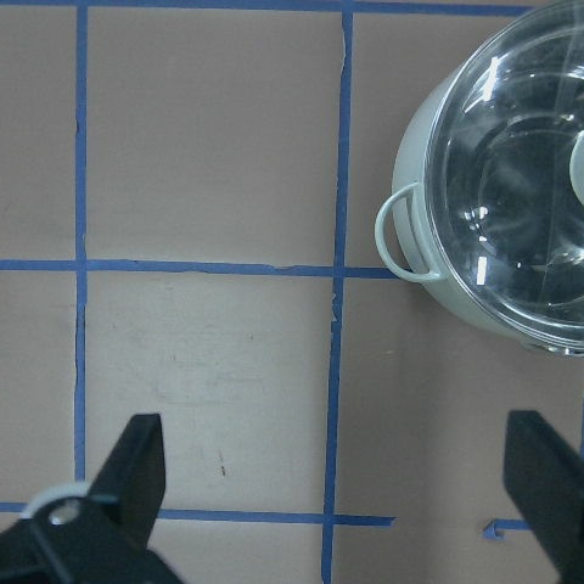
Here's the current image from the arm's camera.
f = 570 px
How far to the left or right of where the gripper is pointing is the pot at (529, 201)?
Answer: right 165 mm
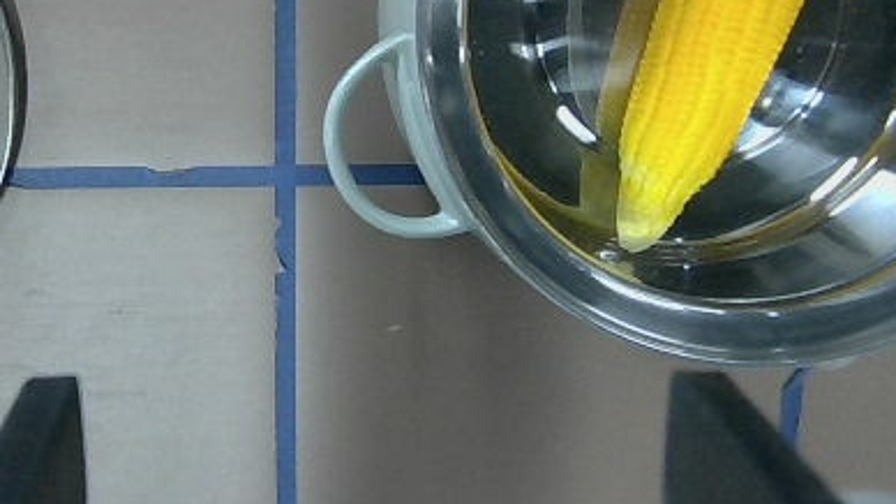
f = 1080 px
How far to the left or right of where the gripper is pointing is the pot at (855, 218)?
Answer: right 195 mm
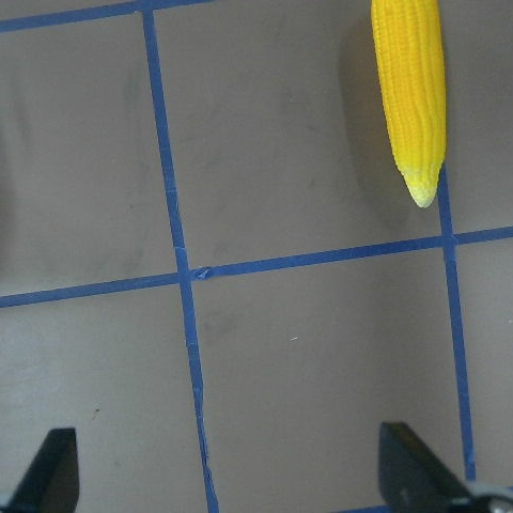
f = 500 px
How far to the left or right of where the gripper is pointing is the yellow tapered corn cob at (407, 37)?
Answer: right 158 mm
